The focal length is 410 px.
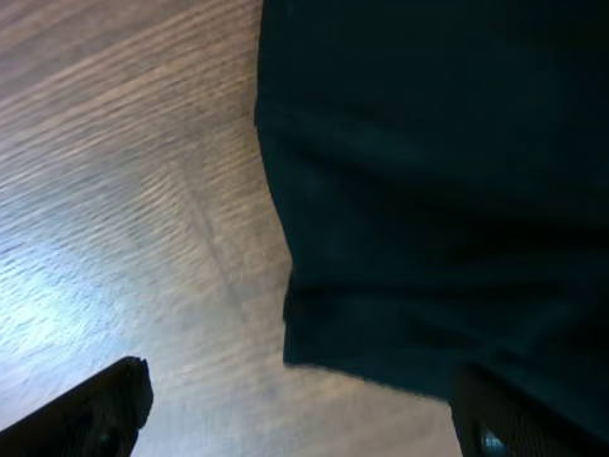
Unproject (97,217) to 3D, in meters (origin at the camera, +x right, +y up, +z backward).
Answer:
(-0.073, 0.004, -0.144)

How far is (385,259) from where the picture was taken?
144 mm

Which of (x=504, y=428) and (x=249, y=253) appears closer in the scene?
(x=504, y=428)

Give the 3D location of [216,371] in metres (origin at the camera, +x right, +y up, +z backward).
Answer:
(-0.032, -0.052, -0.149)

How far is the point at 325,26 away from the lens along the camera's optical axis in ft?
0.451

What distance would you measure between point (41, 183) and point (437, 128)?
5.50 inches

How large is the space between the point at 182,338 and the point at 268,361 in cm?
3.2

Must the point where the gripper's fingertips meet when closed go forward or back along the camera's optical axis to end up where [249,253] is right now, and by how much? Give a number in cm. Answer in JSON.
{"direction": "forward", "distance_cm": 5.0}

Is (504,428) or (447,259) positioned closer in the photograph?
(504,428)

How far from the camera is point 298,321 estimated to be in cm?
14.7

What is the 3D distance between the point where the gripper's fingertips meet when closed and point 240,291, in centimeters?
5.7

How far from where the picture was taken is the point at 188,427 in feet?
0.494

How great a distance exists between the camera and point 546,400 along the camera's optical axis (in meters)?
0.150

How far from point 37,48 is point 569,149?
18.7 cm

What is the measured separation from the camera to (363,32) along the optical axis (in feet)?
0.452

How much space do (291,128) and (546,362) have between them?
4.88 inches

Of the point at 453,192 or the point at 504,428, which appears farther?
the point at 453,192

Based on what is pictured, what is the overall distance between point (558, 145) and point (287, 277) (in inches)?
4.12

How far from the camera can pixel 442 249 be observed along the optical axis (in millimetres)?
146

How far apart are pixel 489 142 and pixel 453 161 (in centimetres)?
1.4

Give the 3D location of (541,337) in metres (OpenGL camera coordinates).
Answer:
(0.085, -0.039, -0.148)

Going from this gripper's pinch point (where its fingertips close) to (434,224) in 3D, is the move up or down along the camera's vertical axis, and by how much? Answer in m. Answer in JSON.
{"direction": "up", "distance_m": 0.036}

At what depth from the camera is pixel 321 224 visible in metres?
0.142

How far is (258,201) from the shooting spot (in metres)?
0.143

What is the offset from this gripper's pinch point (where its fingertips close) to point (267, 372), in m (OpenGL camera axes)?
(-0.012, -0.017, -0.054)
